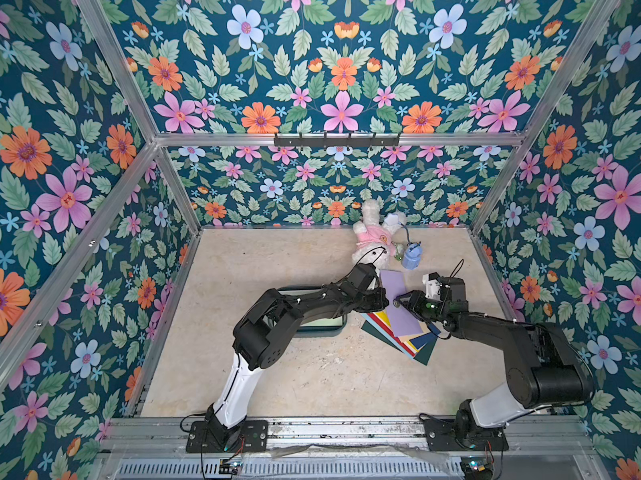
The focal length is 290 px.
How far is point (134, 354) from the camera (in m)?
0.890
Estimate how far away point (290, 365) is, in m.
0.875
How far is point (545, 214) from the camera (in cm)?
89.3
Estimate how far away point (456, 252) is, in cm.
115.5
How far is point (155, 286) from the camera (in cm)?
100.3
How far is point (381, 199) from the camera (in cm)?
116.0
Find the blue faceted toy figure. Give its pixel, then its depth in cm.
(413, 251), 103.0 cm
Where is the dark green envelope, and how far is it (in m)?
(423, 357), 0.887 m
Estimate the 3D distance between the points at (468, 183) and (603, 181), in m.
0.423
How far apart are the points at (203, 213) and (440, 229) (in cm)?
98.4
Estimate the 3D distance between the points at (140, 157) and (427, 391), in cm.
108.0
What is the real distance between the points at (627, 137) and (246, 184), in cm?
106.1
